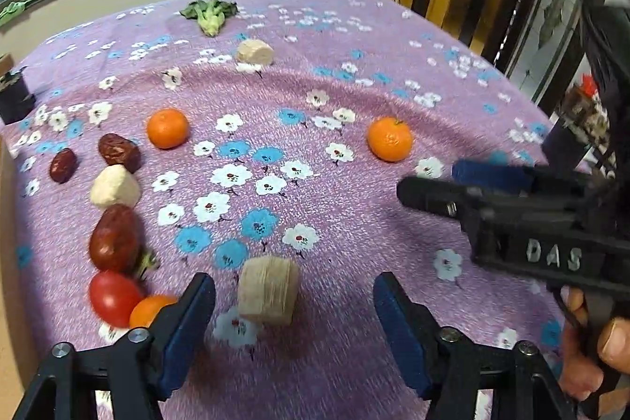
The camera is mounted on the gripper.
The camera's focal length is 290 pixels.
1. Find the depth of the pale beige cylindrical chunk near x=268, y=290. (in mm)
Around 128 millimeters.
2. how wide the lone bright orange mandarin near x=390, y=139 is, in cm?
Around 3.7 centimeters.
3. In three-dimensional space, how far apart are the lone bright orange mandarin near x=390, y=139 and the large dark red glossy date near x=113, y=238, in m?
Around 0.195 meters.
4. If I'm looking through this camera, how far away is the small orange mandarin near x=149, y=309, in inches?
Around 4.4 inches.
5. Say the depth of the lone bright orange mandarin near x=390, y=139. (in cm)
Around 20.4 centimeters.
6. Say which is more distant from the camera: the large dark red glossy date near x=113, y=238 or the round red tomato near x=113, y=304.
The large dark red glossy date.
